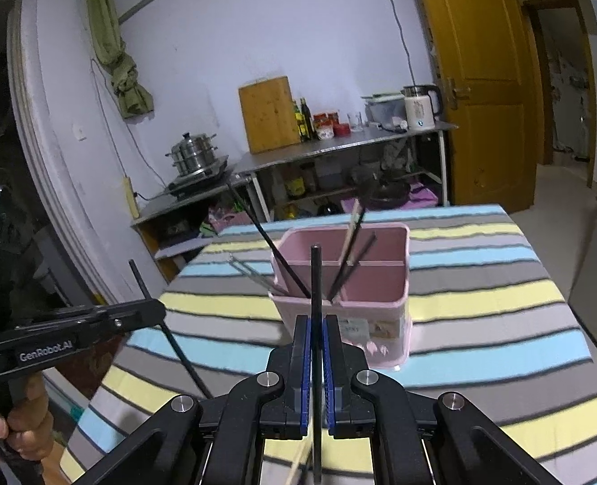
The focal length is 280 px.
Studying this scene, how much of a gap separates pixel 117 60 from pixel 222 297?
5.764 ft

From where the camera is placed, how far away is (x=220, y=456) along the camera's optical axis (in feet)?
0.157

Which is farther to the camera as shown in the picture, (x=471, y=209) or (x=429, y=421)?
(x=471, y=209)

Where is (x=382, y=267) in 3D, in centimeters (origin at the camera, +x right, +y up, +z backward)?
(8.5, -2.5, -27.1)

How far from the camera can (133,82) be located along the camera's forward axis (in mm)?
1298

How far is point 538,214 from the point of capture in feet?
4.904

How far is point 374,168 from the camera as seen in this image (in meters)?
1.629

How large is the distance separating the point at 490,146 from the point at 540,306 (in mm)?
1565

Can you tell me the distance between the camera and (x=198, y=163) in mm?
1390

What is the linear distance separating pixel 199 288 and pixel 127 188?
1.123 m

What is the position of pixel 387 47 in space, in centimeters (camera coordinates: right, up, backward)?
(54.1, 125.6, -137.3)

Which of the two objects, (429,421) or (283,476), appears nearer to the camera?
(429,421)

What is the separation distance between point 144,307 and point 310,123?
1612 mm

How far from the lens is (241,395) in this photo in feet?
0.229

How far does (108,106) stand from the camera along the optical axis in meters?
1.220

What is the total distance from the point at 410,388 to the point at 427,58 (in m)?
1.952

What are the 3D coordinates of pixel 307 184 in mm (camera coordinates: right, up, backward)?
(55, 359, -1689)

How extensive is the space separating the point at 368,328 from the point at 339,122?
159.3cm

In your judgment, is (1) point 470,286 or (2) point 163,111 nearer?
(1) point 470,286

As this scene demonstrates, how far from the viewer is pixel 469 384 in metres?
0.229

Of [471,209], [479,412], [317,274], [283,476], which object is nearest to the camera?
[479,412]

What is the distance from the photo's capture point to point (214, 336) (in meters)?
0.410

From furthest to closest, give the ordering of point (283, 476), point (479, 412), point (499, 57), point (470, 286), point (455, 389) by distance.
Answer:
1. point (499, 57)
2. point (470, 286)
3. point (455, 389)
4. point (283, 476)
5. point (479, 412)
